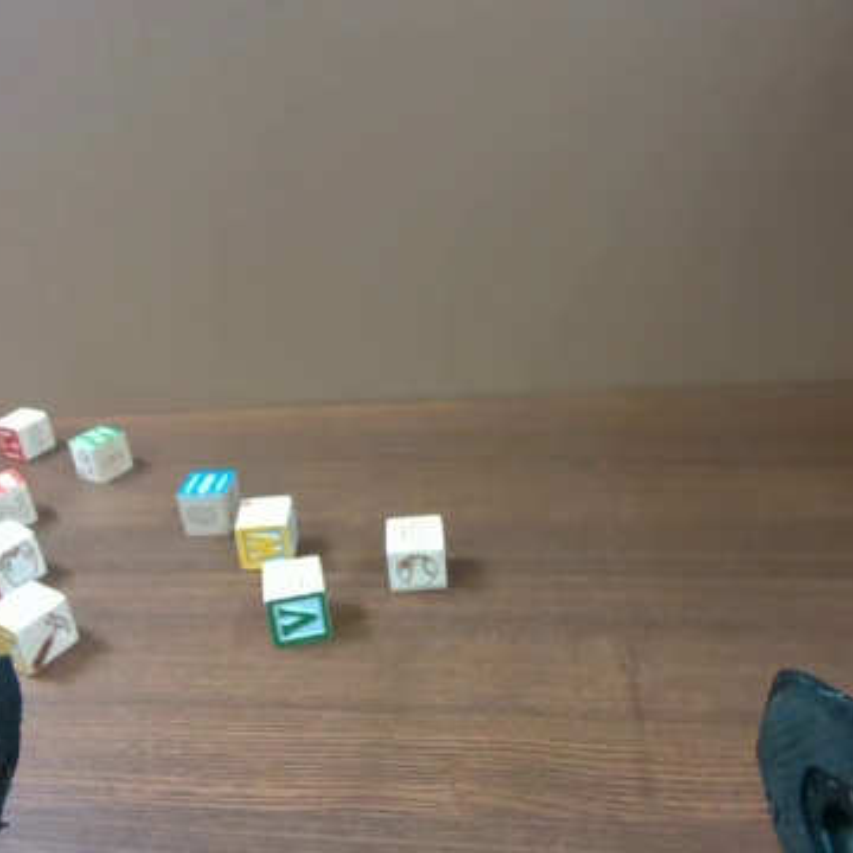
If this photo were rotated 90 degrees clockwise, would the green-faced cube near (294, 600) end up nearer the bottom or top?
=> top
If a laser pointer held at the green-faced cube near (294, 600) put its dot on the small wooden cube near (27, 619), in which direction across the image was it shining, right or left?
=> left
